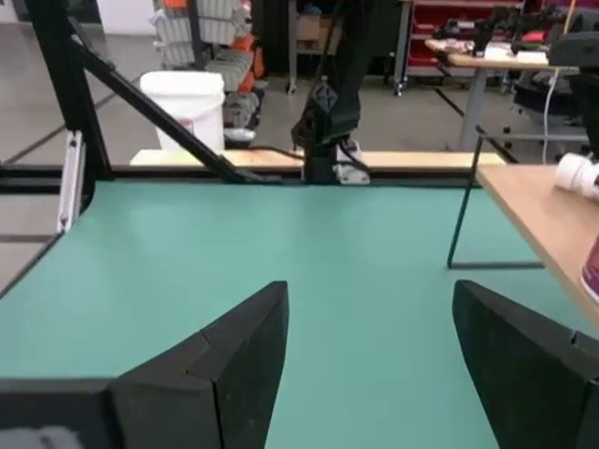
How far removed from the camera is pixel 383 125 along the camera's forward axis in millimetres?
3374

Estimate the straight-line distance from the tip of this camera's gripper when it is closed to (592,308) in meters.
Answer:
0.22

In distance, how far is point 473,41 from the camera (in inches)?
87.32

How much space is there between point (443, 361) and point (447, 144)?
2.92 meters

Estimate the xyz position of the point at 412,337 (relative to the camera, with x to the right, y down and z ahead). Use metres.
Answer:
(0.119, 0.119, 0.417)

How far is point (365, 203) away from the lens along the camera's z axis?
2.102 ft

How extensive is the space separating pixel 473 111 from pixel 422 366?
2.73 metres

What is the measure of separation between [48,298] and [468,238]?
534 millimetres

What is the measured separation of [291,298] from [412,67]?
4336mm

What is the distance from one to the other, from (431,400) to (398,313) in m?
0.11

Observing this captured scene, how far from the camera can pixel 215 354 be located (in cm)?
6.7

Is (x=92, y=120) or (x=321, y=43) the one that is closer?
(x=92, y=120)

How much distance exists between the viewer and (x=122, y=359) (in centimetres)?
39.9

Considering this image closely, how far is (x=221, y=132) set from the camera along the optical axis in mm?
2547

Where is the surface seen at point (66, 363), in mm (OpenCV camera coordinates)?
(-219, 132, 397)

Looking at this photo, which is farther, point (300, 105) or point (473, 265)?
point (300, 105)

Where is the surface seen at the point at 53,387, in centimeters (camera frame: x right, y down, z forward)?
(-2.2, 1.4, 3.7)

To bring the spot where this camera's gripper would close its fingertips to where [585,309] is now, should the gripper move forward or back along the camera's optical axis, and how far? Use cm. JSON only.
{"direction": "forward", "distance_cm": 14.4}

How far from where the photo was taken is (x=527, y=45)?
2.23 m

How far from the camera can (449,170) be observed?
72.2 cm

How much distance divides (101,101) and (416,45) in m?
3.05

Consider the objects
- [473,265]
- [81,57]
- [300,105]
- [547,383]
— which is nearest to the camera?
[547,383]

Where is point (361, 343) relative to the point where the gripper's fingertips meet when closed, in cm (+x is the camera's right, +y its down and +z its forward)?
(4.5, 10.3, 30.3)

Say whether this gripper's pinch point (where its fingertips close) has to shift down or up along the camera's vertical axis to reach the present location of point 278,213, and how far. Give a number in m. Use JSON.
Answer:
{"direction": "up", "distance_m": 0.035}

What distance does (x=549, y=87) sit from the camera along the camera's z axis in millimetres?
2640

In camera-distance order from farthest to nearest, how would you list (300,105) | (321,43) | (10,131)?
(321,43)
(300,105)
(10,131)

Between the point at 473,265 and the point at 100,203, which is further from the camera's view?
the point at 100,203
